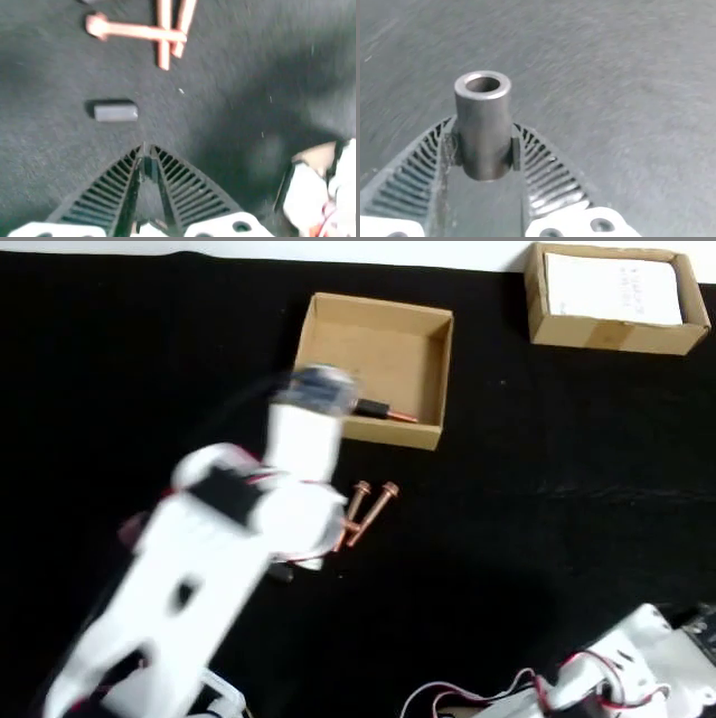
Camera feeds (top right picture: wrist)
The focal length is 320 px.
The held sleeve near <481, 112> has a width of 0.8 in.
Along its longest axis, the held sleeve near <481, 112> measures 1.6 in.
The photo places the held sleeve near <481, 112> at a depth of 4.2 in.
